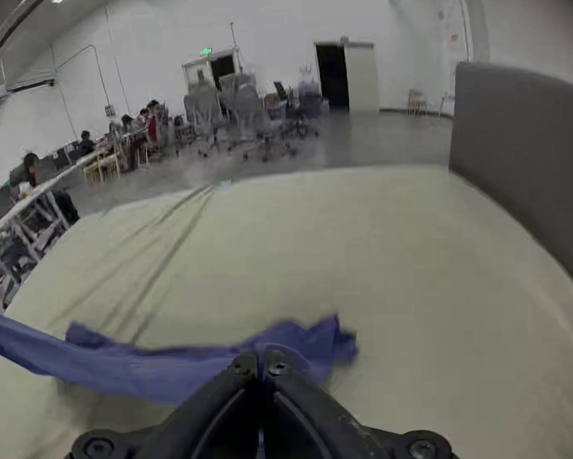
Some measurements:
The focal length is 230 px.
Question: What's the distance from my viewpoint to point (410, 282), in mm? Reply in plain English.
Answer: The range from the camera to point (410, 282) is 428 millimetres.

Question: What's the distance from my viewpoint to point (165, 258), in mm? Reply in plain English.
Answer: The range from the camera to point (165, 258) is 566 millimetres.

Question: What's the distance from my viewpoint to point (259, 155), in mm? Reply in plain English.
Answer: The range from the camera to point (259, 155) is 2772 millimetres.

